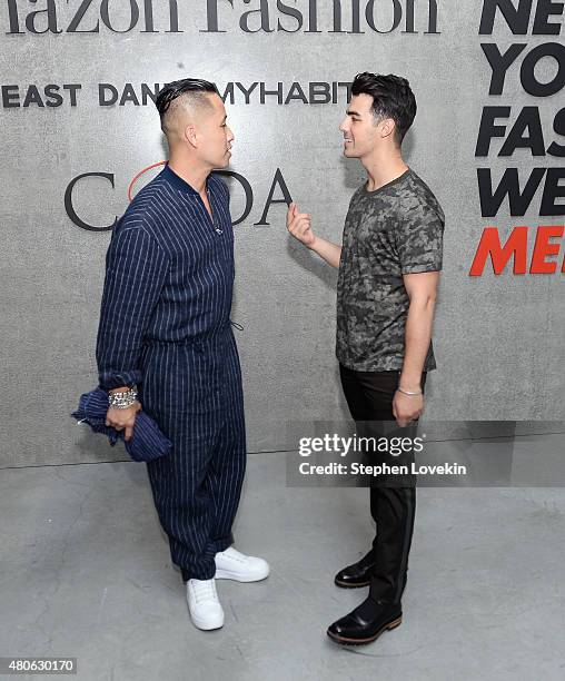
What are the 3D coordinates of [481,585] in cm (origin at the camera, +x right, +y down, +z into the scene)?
(68, 85, 247)

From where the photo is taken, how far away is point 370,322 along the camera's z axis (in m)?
2.10

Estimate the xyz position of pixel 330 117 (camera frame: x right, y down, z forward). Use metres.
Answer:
(0.22, -1.00, 3.22)

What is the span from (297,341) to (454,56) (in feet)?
4.84

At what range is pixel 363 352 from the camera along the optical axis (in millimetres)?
2127

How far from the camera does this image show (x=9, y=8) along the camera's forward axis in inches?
117

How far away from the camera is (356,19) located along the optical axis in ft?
10.2

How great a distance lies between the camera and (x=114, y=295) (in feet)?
6.49

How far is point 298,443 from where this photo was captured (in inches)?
143

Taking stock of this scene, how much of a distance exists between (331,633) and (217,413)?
0.76 m

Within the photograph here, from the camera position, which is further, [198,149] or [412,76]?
[412,76]

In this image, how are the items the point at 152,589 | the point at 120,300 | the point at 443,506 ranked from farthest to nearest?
1. the point at 443,506
2. the point at 152,589
3. the point at 120,300

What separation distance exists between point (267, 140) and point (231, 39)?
45 cm

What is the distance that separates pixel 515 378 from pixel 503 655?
5.82 ft

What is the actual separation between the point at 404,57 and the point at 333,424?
1.75m

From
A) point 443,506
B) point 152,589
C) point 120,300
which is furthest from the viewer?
point 443,506

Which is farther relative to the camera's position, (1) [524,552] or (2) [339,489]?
(2) [339,489]

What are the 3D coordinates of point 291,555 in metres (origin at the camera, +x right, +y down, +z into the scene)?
(0.04, 0.81, 2.68)

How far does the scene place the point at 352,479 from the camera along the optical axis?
3.34 m

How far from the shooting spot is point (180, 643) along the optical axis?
2203 mm

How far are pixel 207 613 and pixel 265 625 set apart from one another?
0.19 meters

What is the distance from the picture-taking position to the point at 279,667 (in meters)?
2.10

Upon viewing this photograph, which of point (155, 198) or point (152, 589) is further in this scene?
point (152, 589)
